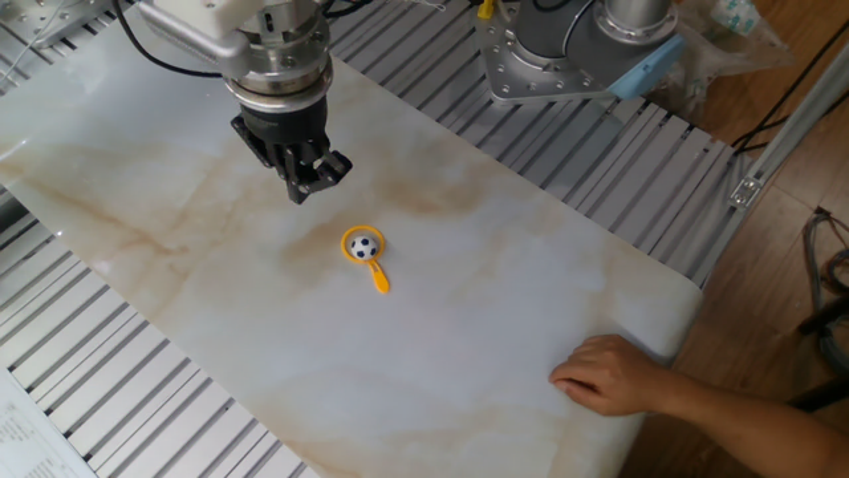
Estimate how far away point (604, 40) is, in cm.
85.1
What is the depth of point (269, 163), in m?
0.611
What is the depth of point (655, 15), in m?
0.790
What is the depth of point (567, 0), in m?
0.892
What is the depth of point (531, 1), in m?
0.927
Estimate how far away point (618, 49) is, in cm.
84.4
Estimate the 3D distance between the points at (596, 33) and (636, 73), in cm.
7.9
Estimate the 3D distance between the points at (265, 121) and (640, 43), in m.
0.555
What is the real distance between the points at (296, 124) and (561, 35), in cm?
55.4
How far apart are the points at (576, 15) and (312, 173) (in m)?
0.512
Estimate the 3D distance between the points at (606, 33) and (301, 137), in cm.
51.2
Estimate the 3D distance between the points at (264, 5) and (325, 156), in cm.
16.4
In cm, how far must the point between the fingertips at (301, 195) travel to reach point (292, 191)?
2.1
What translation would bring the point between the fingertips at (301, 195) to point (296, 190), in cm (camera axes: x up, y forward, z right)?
0.3, -2.9, 0.1
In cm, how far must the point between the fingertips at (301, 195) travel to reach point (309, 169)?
5.3
